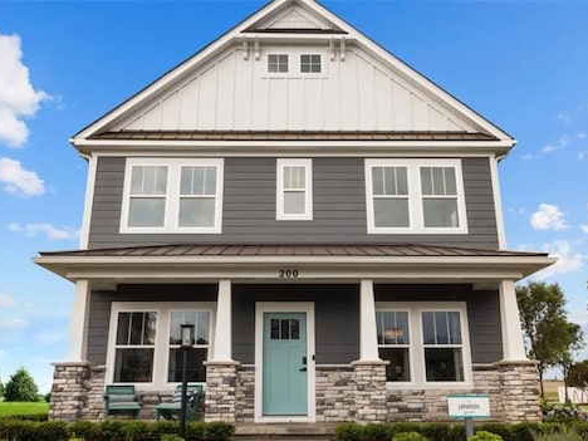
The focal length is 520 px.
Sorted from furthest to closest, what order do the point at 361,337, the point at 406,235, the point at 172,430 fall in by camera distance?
the point at 406,235, the point at 361,337, the point at 172,430

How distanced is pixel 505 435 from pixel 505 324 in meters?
2.34

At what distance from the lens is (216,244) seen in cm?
1172

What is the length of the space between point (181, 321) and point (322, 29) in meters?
8.34

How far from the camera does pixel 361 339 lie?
10.1 metres

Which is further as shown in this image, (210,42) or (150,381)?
(210,42)

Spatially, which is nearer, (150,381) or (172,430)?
(172,430)

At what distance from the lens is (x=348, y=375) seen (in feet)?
35.8

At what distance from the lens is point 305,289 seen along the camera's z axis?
11429 mm

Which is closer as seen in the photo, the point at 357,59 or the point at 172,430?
the point at 172,430

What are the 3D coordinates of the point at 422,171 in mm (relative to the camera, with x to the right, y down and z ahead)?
(3074, -1170, 12501)

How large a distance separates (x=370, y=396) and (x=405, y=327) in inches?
92.6

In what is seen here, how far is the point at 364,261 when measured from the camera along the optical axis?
33.1ft

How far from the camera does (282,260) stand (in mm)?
9962

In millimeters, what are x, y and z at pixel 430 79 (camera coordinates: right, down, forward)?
(3443, -3555, 13226)

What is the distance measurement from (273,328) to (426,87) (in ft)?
23.3

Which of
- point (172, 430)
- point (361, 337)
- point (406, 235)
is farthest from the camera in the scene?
point (406, 235)

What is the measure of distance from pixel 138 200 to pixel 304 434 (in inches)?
253

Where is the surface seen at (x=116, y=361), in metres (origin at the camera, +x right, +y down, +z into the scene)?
(-3.77, 2.98, 11.12)

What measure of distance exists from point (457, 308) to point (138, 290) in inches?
277

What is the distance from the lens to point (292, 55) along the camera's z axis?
1370cm

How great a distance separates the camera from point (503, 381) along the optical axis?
34.2 feet

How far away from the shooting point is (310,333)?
11.2 m
